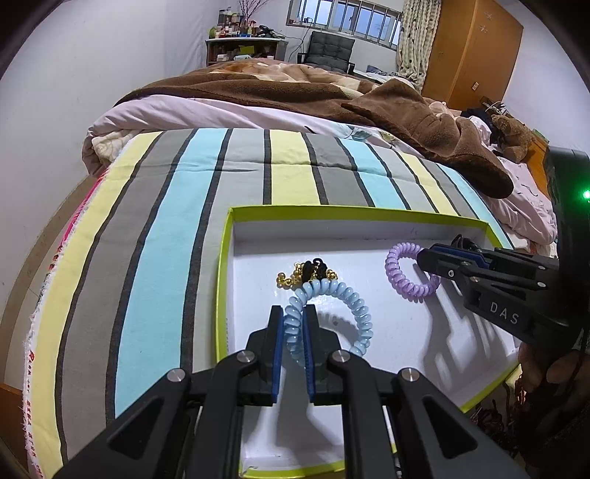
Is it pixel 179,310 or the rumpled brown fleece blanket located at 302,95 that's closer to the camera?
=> Pixel 179,310.
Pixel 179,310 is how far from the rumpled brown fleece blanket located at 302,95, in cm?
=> 64.7 cm.
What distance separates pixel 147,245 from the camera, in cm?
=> 15.0 cm.
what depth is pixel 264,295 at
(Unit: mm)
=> 141 mm.
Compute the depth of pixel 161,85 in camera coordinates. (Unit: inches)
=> 15.8 in.
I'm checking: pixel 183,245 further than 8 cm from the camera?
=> Yes.
